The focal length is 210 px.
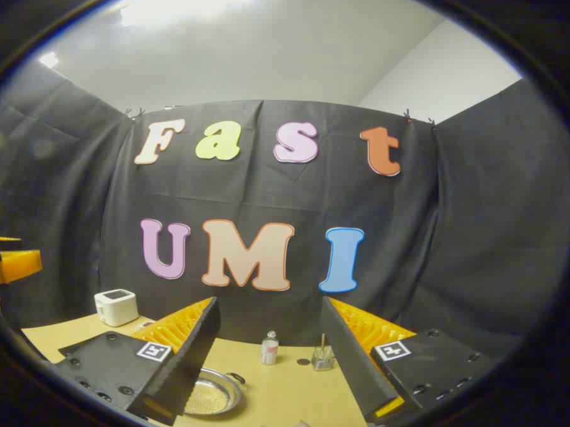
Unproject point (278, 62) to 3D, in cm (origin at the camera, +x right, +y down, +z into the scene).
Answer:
(-3.1, -166.9, 143.9)

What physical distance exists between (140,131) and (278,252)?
1091 millimetres

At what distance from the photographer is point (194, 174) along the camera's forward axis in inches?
32.38

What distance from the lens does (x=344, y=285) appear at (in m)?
0.773

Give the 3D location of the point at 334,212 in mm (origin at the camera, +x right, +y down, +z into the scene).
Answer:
(202, -4, 813)

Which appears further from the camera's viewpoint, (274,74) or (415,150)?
(274,74)

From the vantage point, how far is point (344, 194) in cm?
82.3

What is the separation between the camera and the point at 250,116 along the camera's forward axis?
0.873m

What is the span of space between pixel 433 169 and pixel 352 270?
28.50 inches

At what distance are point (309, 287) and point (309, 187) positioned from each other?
46.3 cm

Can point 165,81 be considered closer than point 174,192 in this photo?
No

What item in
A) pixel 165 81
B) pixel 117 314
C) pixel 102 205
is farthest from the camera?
pixel 165 81

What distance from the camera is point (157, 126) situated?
85.9 cm

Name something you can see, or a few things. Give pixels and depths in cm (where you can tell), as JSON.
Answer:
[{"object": "white appliance", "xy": [116, 306], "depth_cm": 55.3}, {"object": "small handle", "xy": [237, 377]}, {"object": "bottle", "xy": [269, 348], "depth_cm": 57.1}]

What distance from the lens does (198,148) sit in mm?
835

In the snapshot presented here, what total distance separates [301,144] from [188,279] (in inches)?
32.94

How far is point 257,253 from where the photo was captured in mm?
785

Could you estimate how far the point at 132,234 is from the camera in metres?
0.775
